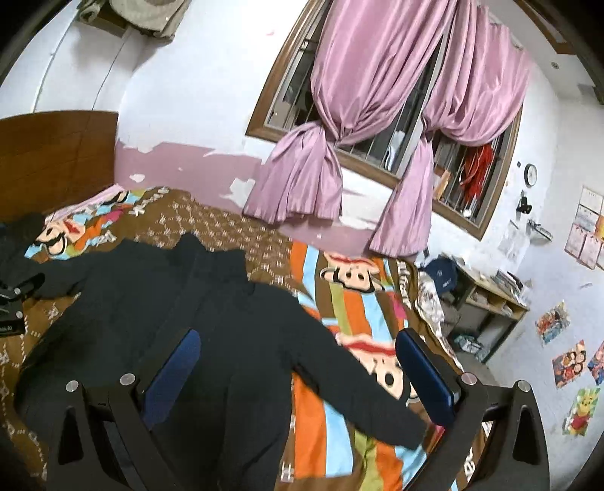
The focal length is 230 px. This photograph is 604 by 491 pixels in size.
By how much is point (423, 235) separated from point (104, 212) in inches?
66.84

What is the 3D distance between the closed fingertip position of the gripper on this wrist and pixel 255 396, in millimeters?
310

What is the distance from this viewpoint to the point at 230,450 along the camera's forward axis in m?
0.25

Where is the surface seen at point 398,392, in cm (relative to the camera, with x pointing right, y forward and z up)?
(27.4, 51.8, -35.9)

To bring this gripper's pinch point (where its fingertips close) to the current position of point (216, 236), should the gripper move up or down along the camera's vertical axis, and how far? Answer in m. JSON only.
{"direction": "up", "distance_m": 0.137}

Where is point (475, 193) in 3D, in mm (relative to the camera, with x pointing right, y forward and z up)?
(1259, 1239, 484)

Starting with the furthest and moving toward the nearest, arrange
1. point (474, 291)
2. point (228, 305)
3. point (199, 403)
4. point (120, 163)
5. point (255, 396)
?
point (474, 291) > point (120, 163) > point (228, 305) > point (255, 396) > point (199, 403)

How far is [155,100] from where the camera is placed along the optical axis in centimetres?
87.5

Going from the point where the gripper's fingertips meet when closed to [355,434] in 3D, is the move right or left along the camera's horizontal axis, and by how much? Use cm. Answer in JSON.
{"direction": "right", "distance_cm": 11.5}

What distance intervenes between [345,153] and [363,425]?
1187 mm

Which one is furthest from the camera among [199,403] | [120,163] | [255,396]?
[120,163]

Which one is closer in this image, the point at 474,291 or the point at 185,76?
the point at 185,76

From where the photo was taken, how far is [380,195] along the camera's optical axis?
1.22 metres

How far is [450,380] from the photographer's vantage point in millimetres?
64

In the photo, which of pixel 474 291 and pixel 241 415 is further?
pixel 474 291

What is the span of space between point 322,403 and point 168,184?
4.207 feet

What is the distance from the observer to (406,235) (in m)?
1.24

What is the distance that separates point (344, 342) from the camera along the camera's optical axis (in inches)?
25.39

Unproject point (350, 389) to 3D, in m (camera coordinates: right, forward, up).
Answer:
(0.109, 0.422, -0.267)

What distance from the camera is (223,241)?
2.876 ft

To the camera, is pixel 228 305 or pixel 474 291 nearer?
pixel 228 305

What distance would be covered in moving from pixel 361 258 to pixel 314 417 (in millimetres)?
928

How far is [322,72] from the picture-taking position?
0.85 meters

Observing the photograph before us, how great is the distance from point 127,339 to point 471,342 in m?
2.37

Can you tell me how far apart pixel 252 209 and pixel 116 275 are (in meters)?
0.84

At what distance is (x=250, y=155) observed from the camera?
1101 millimetres

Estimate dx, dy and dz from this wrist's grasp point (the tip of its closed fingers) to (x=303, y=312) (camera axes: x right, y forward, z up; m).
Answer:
(0.010, 0.413, -0.085)
